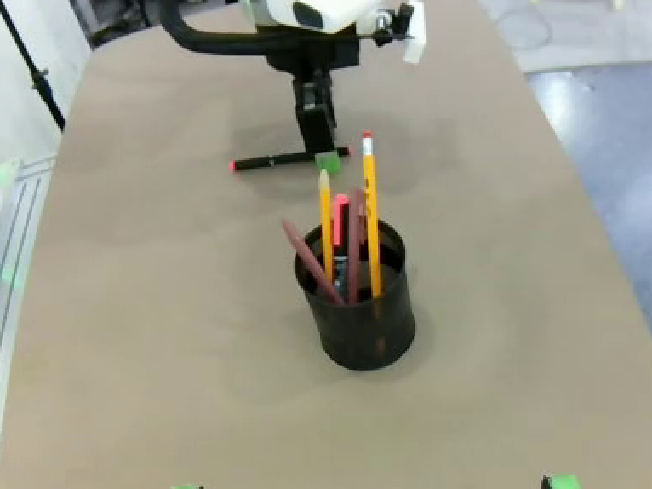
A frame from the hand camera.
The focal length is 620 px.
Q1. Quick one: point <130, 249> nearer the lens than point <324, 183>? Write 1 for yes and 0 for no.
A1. 0

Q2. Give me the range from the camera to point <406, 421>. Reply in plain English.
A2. It's about 0.461 meters away.

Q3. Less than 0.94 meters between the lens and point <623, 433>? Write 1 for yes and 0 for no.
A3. 1

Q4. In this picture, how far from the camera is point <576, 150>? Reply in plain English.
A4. The depth is 1.889 meters.

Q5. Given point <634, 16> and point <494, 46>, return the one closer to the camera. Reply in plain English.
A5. Should be point <494, 46>.

